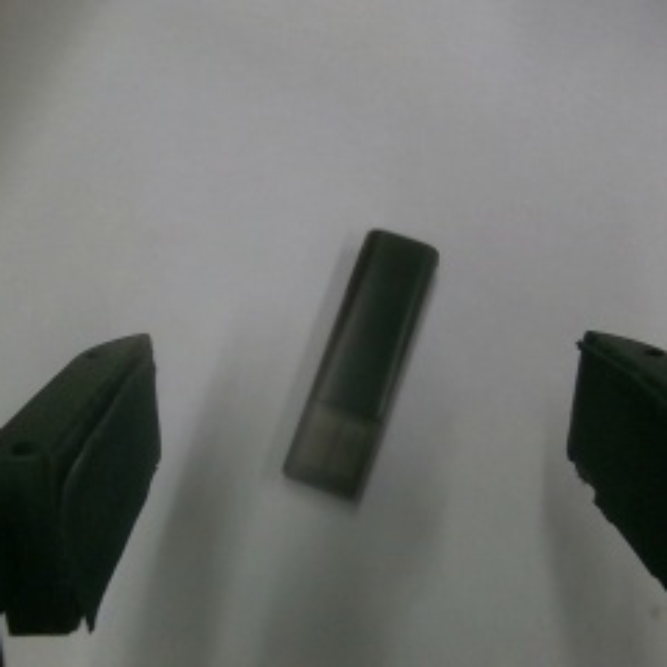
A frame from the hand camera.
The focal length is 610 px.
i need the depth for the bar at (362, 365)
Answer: 5.2 inches.
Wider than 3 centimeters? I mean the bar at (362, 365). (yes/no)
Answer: No.
